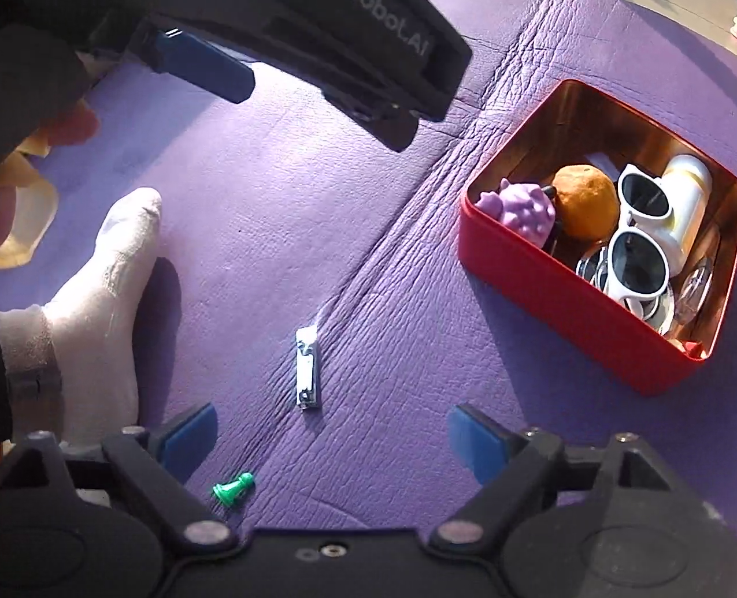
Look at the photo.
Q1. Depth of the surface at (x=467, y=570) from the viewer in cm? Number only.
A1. 5.0

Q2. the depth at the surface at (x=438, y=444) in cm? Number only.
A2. 25.7

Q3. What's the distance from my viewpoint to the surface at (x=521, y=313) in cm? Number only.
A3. 29.0

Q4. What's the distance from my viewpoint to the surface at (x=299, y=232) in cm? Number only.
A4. 34.1

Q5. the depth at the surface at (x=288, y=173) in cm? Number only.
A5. 37.4

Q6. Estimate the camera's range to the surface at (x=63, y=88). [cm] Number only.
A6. 7.4

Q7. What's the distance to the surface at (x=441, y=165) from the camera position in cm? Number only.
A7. 35.9

